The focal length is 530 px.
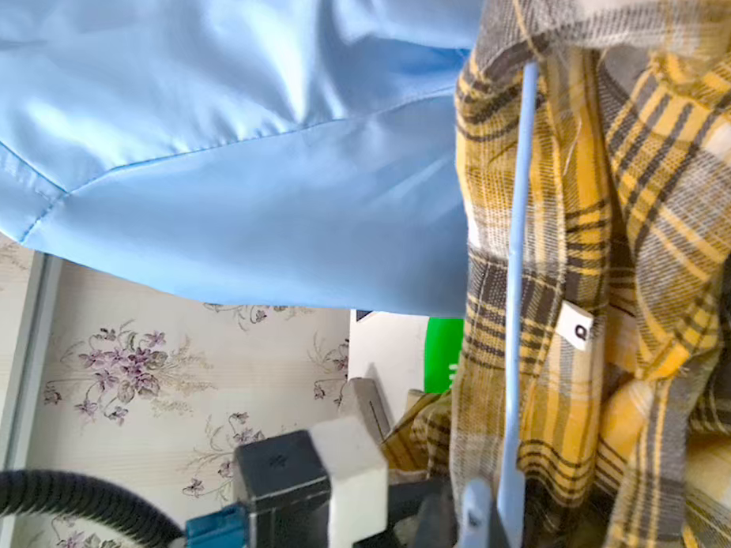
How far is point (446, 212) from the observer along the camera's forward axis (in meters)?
0.304

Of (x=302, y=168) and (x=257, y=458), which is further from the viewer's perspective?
(x=302, y=168)

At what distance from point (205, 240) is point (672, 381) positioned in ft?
0.670

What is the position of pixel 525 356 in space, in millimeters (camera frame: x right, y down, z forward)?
(64, 30, 204)

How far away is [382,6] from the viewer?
9.46 inches

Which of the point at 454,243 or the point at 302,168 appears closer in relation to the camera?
the point at 302,168

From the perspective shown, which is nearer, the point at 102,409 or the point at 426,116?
the point at 426,116

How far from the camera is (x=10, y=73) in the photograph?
8.95 inches

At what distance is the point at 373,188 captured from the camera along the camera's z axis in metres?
0.281

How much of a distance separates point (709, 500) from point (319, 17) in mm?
258

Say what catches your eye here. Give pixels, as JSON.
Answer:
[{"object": "thin blue hanger", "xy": [516, 281]}]

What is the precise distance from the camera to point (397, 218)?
0.960 ft

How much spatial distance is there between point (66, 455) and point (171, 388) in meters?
0.129

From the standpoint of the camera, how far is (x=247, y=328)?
0.853 meters

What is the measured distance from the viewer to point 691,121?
0.128 meters

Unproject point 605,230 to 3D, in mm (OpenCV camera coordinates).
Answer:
(84, -14, 172)

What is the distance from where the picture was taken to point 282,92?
9.62 inches
